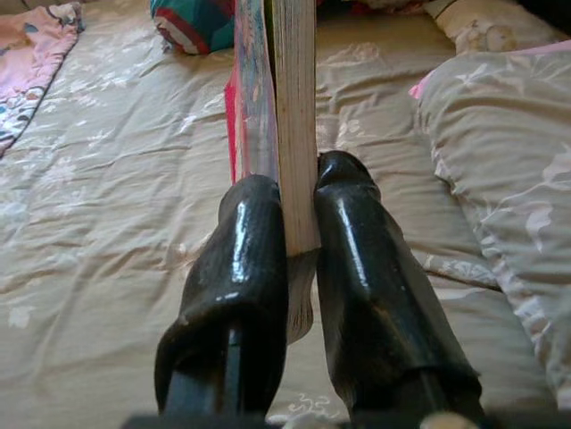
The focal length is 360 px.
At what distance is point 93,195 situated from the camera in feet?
1.992

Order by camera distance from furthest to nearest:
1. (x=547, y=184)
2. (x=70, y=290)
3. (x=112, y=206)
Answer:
(x=112, y=206)
(x=70, y=290)
(x=547, y=184)

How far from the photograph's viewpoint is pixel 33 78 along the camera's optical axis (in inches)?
35.35

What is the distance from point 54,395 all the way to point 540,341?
48.4 centimetres

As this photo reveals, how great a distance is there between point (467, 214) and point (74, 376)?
0.488 m

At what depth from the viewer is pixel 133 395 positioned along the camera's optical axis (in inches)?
14.93

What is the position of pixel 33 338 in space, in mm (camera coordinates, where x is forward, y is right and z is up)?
(441, -307, -158)

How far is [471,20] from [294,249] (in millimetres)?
810

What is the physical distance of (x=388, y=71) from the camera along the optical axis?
0.705 meters

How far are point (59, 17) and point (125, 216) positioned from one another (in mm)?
875

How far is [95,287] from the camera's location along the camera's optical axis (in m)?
0.477

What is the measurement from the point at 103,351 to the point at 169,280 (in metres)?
0.109

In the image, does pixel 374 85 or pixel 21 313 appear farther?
pixel 374 85

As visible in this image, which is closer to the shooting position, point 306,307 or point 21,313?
point 306,307

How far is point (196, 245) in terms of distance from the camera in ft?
1.631

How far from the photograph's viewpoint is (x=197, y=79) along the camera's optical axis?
2.637 ft

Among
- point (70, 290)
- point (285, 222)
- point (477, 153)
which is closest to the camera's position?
point (285, 222)

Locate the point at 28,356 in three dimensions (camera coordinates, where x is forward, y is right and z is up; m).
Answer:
(0.427, -0.302, -0.174)

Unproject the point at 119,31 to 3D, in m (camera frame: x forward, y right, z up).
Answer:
(1.052, -0.478, 0.527)

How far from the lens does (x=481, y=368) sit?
331 millimetres

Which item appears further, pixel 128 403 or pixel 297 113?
pixel 128 403

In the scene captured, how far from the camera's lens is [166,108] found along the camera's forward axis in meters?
0.751

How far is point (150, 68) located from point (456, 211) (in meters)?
0.770
